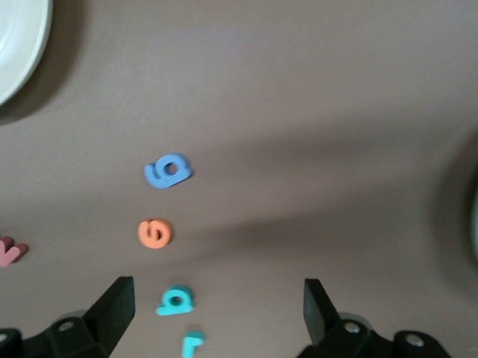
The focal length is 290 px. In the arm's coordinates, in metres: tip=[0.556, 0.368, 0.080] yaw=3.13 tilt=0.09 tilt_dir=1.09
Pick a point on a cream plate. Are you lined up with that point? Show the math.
Cream plate: pixel (25, 19)
Where the gripper would land: (231, 230)
Offset right in the image ≈ -0.141 m
Offset up in the image ≈ 0.164 m
Image right, in the arm's axes = (cos(yaw), sin(yaw)) = (cos(3.13), sin(3.13)) = (-1.000, 0.012)
Image up, in the arm's axes = (-sin(yaw), cos(yaw)) = (-0.012, -1.000)
Move = offset right · image right + offset up · image up = -0.141 · (-1.000, 0.012) + 0.164 · (-0.012, -1.000) = (0.139, -0.166) m
Target = tip + move = (0.556, 0.368) + (0.139, -0.166) = (0.695, 0.202) m
Length of the move = √(0.139² + (-0.166)²) = 0.217 m
Lined up (within 0.02 m)? 0.217 ≥ 0.02, so no
